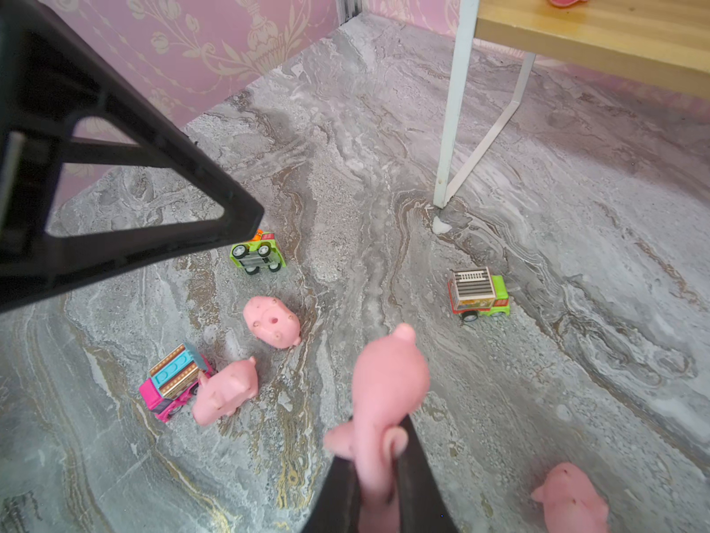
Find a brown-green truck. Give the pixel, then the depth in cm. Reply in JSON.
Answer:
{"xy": [479, 292], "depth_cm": 22.4}

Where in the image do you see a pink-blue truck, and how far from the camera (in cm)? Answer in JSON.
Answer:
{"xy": [173, 380], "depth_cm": 22.7}

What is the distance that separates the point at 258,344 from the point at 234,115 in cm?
32.7

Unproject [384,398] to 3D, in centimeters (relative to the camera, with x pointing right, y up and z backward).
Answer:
(0.9, -3.4, -8.3)

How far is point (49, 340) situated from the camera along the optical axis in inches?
11.56

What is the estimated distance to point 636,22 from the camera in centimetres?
15.4

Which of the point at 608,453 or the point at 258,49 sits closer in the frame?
the point at 608,453

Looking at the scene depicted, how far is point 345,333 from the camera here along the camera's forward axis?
0.855 feet

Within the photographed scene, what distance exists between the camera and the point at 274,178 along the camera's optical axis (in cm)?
36.5

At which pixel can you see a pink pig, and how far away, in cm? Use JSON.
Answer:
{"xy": [386, 383], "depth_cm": 8.6}

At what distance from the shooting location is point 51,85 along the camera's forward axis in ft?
0.21

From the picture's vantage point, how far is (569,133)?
0.34 meters

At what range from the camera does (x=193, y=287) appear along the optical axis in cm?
30.3

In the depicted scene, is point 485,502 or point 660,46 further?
point 485,502

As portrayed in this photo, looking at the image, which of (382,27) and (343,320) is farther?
(382,27)

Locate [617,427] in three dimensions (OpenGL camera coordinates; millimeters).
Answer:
(186, -107, -201)

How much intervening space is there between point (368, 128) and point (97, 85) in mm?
356

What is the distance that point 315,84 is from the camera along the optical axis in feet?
1.50

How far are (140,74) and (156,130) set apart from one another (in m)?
0.48

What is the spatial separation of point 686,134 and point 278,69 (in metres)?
0.56
